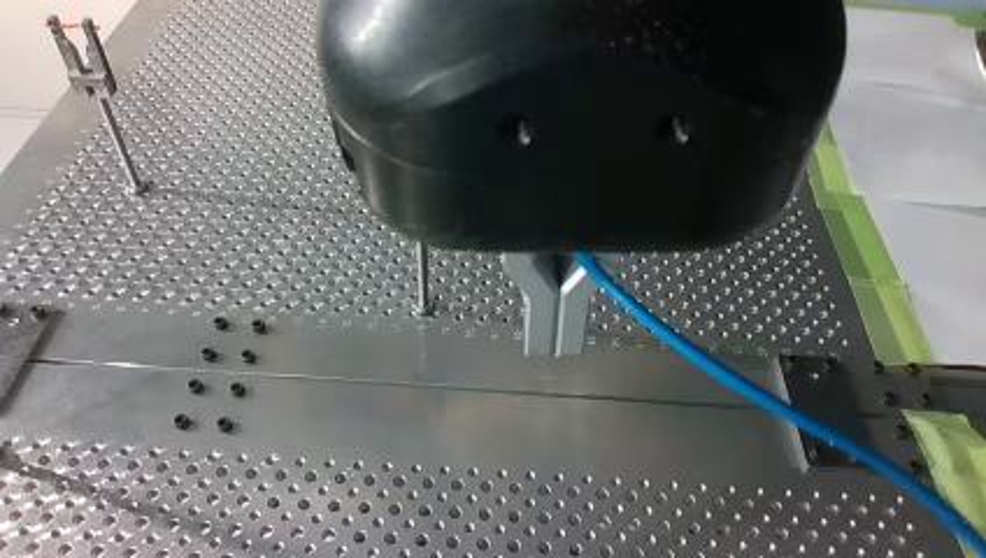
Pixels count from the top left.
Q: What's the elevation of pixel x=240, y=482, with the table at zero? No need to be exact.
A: 0 millimeters
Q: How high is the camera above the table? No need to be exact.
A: 453 millimeters
